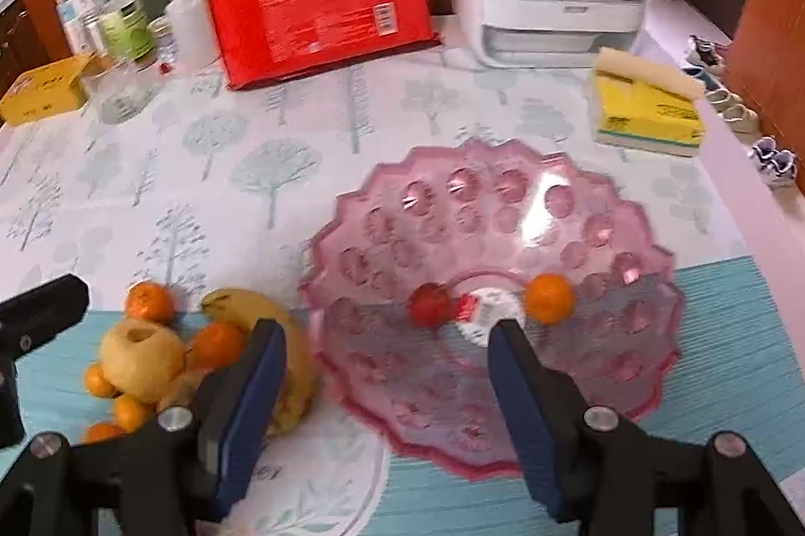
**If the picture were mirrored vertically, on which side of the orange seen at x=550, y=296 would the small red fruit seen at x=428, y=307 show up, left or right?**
left

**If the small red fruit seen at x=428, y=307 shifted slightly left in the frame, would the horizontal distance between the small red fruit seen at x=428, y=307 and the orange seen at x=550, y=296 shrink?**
no

